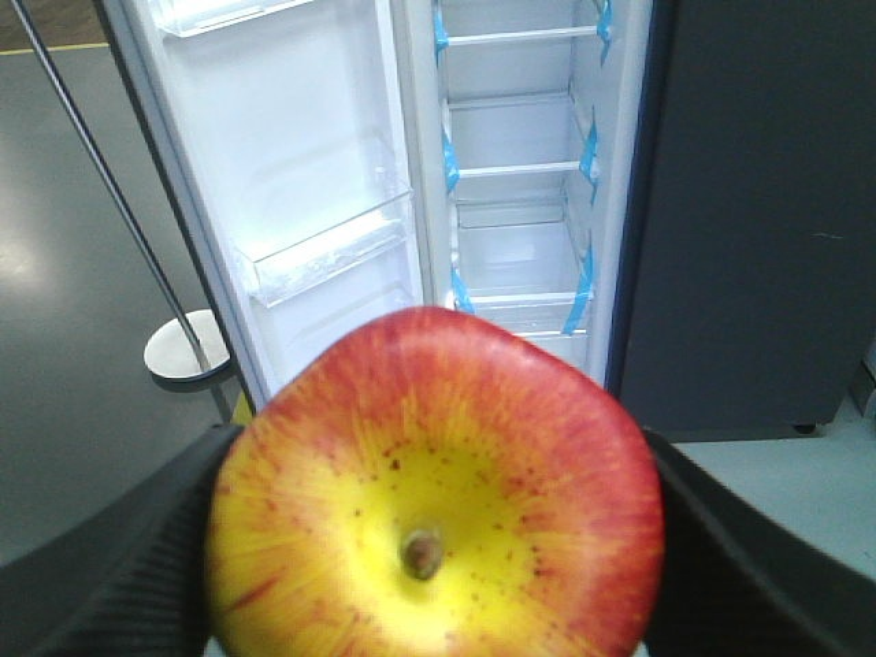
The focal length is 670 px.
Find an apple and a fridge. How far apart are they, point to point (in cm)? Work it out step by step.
Apple: at (435, 479), depth ≈ 9.4 cm
Fridge: at (520, 205), depth ≈ 173.7 cm
Gap across the image ≈ 35.7 cm
Depth gap = 173.7 - 9.4 = 164.3 cm
Straight-line distance = √(gap across the image² + depth gap²) = √(35.7² + 164.3²) = 168.1 cm
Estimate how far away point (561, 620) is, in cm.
8.6
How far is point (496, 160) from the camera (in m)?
1.670
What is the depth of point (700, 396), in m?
1.453
